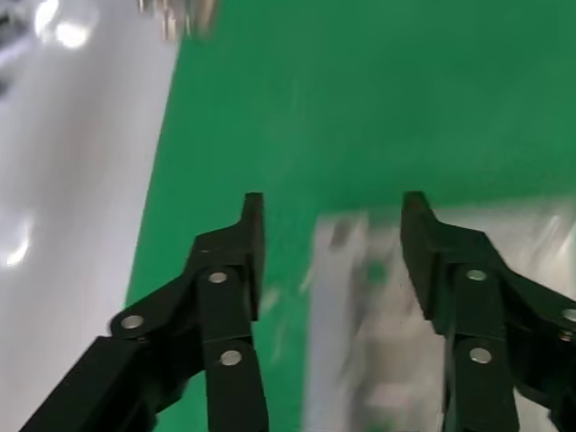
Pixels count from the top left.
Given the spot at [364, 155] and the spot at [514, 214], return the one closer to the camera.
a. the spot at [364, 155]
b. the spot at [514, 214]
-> b
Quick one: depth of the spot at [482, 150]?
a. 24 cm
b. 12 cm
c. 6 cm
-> a
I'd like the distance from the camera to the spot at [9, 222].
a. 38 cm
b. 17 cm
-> a
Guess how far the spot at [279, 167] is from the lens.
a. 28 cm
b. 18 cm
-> a
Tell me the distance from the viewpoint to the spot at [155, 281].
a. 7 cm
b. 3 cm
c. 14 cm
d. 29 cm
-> d
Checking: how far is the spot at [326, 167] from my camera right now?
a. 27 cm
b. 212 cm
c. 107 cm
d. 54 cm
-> a
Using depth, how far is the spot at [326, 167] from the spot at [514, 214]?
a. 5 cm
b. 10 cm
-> b
